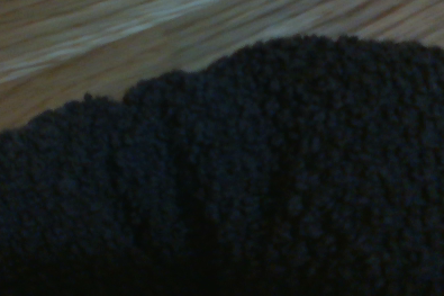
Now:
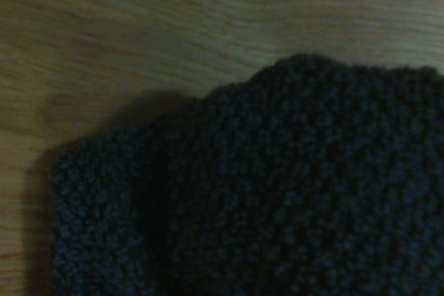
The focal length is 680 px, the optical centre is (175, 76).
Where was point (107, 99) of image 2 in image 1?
out of view
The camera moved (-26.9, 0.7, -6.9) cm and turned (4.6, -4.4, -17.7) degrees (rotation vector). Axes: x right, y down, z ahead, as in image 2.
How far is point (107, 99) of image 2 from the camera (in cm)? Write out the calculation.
In image 1: out of view, so can't triangulate
Depth by eye ≈ 21.6 cm
